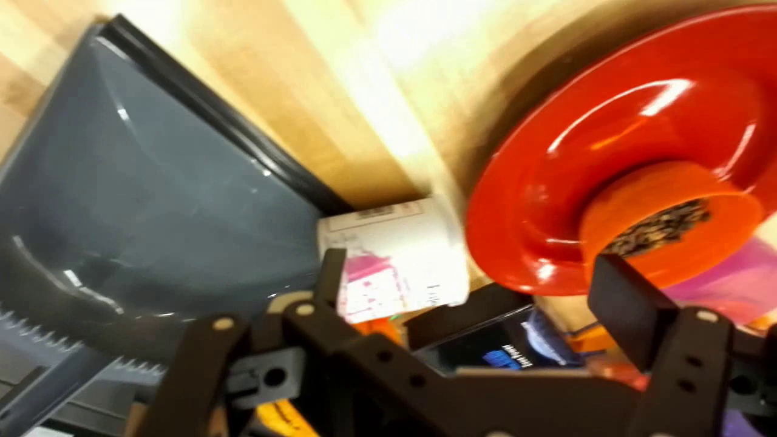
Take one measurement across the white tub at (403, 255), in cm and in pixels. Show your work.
Physical size ≈ 7.3 cm
Edge pixels: (383, 206), (404, 313)
Size in pixels = √((404 - 383)² + (313 - 206)²) = 109 px
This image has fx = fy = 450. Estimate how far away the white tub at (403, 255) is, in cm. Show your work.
Distance from the camera = focal length · physical size / size in pixels = 450 · 7.3 / 109 = 30.1 cm
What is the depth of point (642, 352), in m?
0.13
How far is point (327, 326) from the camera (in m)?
0.11
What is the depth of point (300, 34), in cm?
23.1
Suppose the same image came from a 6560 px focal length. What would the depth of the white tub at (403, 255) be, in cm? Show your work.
Distance from the camera = focal length · physical size / size in pixels = 6560 · 7.3 / 109 = 439.3 cm
